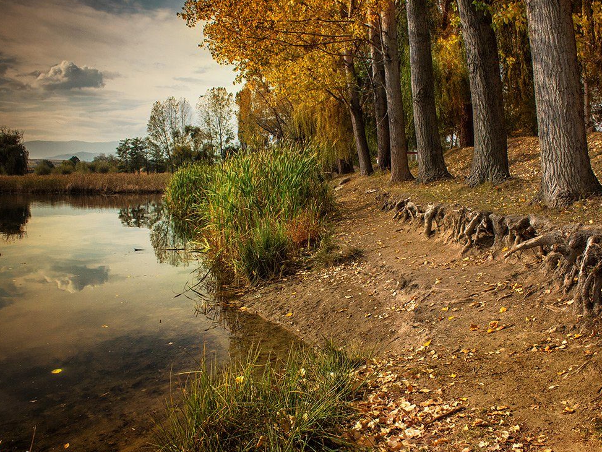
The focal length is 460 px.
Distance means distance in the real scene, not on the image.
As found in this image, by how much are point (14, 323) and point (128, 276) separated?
9.04ft

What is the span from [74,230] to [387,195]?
1132 cm

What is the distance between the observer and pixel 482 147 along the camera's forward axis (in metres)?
8.41

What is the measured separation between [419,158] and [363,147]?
5827 millimetres

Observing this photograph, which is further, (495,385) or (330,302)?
(330,302)

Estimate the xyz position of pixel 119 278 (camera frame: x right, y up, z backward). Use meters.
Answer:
(-3.64, -1.05, -9.38)

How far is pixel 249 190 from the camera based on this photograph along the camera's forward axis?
897 cm

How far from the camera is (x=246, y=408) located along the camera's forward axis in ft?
10.7

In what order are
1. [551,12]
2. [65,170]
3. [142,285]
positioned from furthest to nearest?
[65,170], [142,285], [551,12]

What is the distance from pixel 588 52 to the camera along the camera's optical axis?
41.0ft

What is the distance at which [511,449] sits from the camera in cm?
268

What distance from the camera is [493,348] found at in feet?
12.7

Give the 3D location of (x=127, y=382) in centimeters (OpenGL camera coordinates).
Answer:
(-181, -163, -487)

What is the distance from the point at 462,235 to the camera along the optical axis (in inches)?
240

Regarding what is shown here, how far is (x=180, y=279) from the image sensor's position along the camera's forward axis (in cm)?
915

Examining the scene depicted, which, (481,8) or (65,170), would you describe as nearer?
(481,8)

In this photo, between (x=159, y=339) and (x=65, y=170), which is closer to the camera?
(x=159, y=339)

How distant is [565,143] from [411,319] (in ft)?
9.45

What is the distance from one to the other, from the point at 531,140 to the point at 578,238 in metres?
10.2

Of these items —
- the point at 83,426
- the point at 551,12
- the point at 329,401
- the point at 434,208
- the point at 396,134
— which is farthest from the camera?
the point at 396,134

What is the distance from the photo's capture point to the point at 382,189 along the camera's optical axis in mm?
12053

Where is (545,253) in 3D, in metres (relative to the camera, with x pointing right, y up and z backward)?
(2.49, -0.28, -4.60)

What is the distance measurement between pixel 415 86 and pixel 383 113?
175 inches
